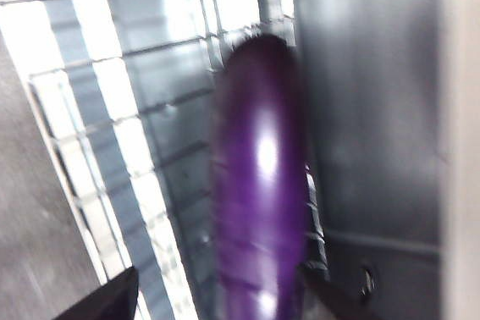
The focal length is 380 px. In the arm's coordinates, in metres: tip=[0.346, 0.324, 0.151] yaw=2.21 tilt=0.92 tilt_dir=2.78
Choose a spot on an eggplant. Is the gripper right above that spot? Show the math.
Eggplant: pixel (260, 222)
Going straight down, the gripper lands at: (42, 250)
Offset right in the image ~ 0.031 m
Offset up in the image ~ 0.017 m
Image right, in the arm's axes = (cos(yaw), sin(yaw)) = (cos(2.21), sin(2.21)) = (-0.597, 0.803)
Image up, in the arm's axes = (-sin(yaw), cos(yaw)) = (-0.803, -0.597)
Move = offset right * image right + offset up * image up = 0.031 * (-0.597, 0.803) + 0.017 * (-0.803, -0.597) = (-0.032, 0.015) m
Target = tip + move = (0.346, 0.324) + (-0.032, 0.015) = (0.314, 0.339) m
Distance to move = sqrt((-0.032)**2 + 0.015**2) = 0.035 m
Lined up (within 0.02 m)? 0.035 >= 0.02, so no
